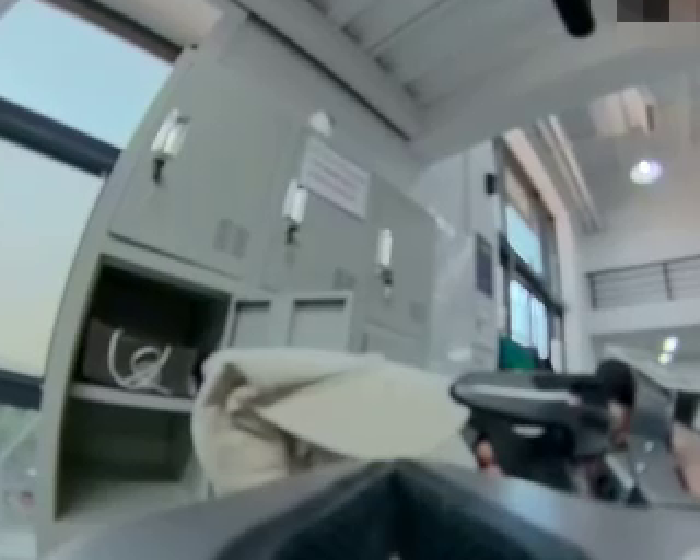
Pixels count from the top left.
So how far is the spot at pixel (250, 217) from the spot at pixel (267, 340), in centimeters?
About 26.0 centimetres
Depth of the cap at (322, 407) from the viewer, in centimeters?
About 20.2 centimetres
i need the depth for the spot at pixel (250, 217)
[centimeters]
About 65.0 centimetres
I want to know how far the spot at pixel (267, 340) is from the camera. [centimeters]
About 53.4 centimetres
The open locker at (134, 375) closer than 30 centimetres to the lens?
No
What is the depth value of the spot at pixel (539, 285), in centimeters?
About 392.5 centimetres
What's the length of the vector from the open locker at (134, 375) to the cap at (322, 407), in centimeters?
About 51.4 centimetres
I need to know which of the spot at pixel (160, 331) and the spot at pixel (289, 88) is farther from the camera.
The spot at pixel (289, 88)
